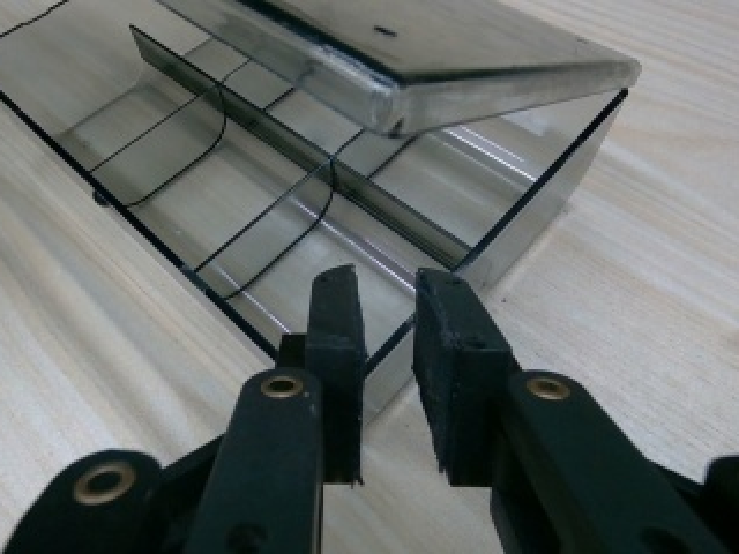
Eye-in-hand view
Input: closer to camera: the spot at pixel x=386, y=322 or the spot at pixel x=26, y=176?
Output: the spot at pixel x=386, y=322
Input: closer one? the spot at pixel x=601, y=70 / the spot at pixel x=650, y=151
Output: the spot at pixel x=601, y=70
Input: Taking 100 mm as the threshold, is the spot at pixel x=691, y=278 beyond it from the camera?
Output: yes
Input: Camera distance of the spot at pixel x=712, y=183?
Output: 183 mm
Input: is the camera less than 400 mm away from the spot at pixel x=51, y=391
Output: yes
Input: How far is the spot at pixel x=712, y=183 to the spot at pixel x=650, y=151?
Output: 23 mm
